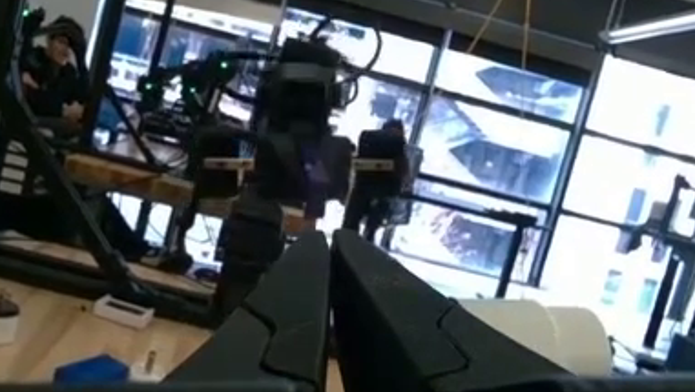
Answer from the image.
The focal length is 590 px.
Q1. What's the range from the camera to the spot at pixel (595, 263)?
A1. Approximately 4508 mm

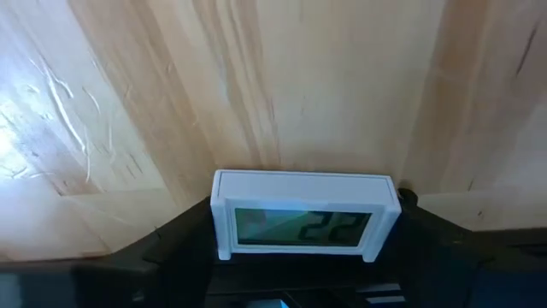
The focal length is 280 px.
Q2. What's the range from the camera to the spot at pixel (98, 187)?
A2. Approximately 103 mm

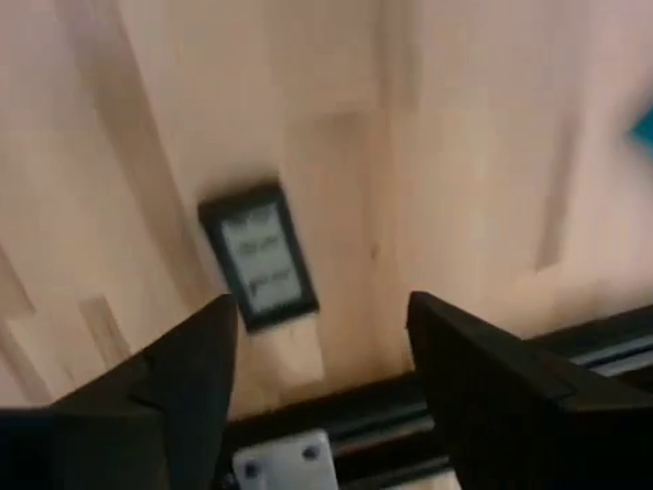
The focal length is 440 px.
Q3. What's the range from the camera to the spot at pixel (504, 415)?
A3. Approximately 70 mm

